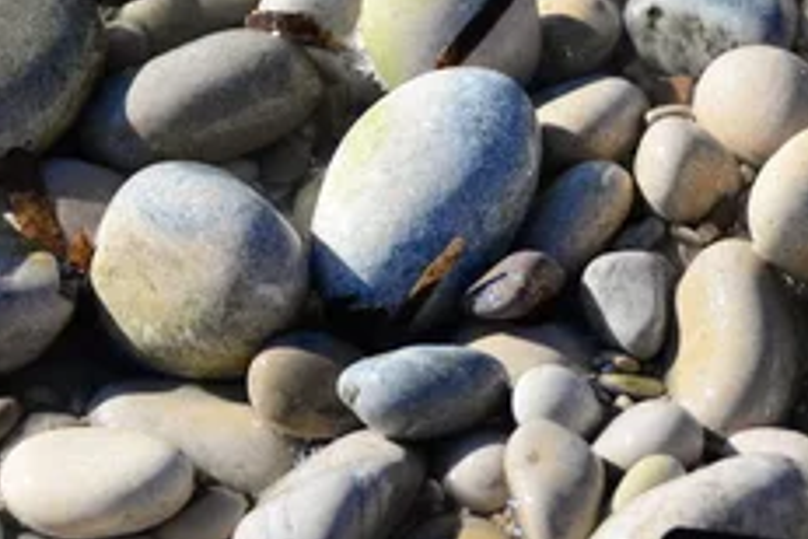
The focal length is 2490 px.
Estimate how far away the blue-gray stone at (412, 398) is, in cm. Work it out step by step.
Edges: (348, 410), (507, 370)
True size ≈ 23.1 cm
Size in the image = √((507 - 348)² + (410 - 370)²) = 164 px
Distance = focal length · true size / size in the image = 2490 · 23.1 / 164 = 350.7 cm
